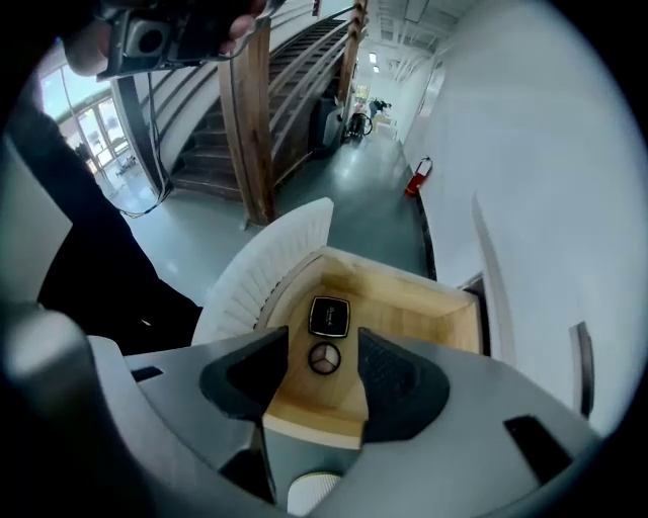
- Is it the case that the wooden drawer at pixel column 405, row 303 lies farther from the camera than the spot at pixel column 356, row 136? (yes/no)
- No
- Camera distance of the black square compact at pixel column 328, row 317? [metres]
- The depth is 0.249 metres.
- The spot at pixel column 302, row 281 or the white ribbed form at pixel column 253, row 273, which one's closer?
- It looks like the white ribbed form at pixel column 253, row 273 is nearer.
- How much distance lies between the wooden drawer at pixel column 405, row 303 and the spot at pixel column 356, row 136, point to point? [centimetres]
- 360.2 centimetres or so.
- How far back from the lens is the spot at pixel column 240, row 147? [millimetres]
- Roughly 572 millimetres from the viewpoint.
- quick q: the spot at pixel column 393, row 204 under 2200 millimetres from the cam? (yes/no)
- Yes
